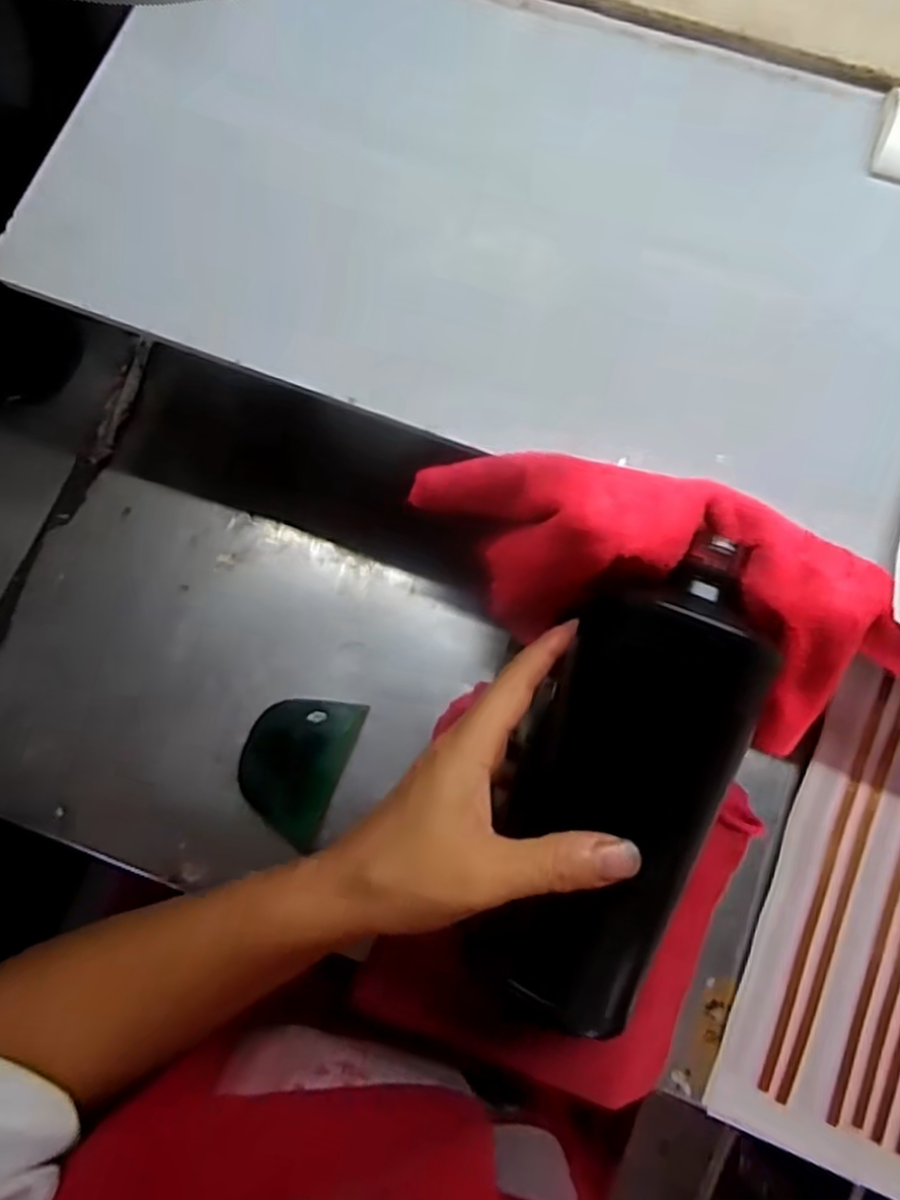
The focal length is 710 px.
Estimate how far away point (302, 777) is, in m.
0.394
